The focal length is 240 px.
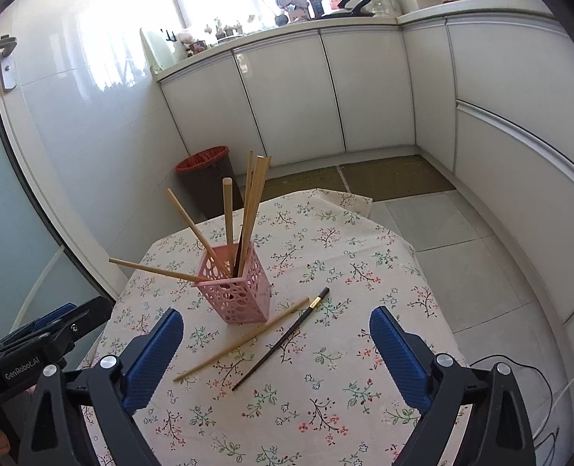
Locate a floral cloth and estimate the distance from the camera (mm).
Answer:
(359, 261), 383 mm

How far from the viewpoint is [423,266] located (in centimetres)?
64.3

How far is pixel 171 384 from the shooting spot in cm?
27.3

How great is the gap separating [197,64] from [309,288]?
1128mm

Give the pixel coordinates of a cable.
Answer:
(550, 390)

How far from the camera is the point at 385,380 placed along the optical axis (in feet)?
0.74

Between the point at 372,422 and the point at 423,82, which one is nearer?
the point at 372,422

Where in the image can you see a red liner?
(204,159)

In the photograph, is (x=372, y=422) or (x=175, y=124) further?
(x=175, y=124)

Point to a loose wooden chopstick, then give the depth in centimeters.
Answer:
(242,341), 31.5 centimeters

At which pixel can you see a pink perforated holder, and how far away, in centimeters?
[238, 288], 29.1 centimeters

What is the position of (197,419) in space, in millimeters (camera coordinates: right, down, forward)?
(-115, 243, 227)

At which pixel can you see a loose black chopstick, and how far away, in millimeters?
(281,339), 303 millimeters

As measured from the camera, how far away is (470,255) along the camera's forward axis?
0.61 m

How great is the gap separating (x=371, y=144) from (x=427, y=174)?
33.2 cm

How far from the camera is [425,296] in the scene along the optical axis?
0.30 meters

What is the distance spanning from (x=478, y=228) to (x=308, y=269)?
73.7cm

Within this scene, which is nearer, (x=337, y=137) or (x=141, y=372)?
(x=141, y=372)

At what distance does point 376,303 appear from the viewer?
0.31 meters

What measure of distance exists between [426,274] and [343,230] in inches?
14.36

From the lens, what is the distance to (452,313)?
0.50 meters

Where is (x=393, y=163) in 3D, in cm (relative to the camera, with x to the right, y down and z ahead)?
(56.5, -37.1, 115.5)

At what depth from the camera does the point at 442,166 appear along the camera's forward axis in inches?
37.46
